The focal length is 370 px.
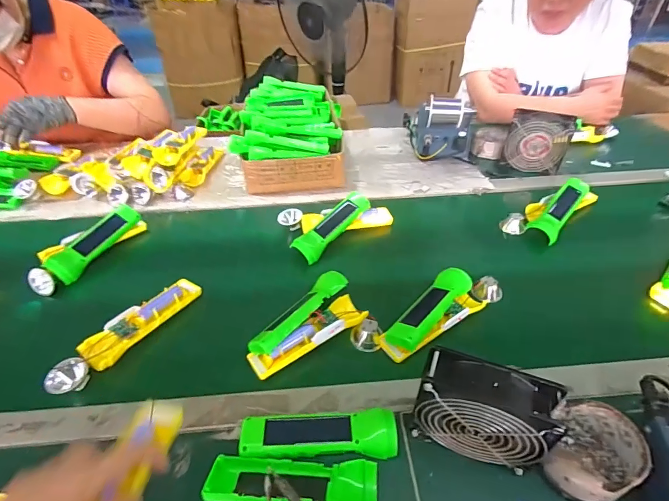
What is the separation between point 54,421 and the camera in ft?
1.41

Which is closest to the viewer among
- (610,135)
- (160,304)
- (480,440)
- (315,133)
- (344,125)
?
(480,440)

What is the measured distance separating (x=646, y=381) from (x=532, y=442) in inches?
6.95

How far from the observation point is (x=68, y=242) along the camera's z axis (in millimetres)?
620

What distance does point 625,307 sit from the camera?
0.71m

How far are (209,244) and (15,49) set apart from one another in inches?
28.10

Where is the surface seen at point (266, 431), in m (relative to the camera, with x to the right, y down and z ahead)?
(-0.072, 0.192, 0.396)

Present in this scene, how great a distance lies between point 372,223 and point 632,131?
2.502 ft

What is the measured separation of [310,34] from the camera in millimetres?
1385

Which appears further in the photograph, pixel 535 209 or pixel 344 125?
pixel 344 125

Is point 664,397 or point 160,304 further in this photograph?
point 160,304

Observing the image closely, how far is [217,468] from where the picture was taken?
0.37m

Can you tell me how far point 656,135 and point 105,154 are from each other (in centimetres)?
133.4

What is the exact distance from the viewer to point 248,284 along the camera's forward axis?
31.23 inches

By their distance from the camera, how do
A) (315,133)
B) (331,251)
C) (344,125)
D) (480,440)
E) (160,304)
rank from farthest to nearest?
(344,125)
(315,133)
(331,251)
(160,304)
(480,440)

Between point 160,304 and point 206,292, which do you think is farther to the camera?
point 206,292

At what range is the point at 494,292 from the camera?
0.56 metres

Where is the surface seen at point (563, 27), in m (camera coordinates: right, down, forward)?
(0.593, -0.578, 0.969)

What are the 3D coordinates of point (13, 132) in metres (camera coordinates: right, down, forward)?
(-0.706, -0.260, 0.821)

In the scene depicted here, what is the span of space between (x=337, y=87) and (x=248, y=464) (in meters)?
1.55

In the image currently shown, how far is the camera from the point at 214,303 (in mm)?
729

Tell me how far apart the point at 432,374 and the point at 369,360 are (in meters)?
0.16

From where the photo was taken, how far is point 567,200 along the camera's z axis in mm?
685
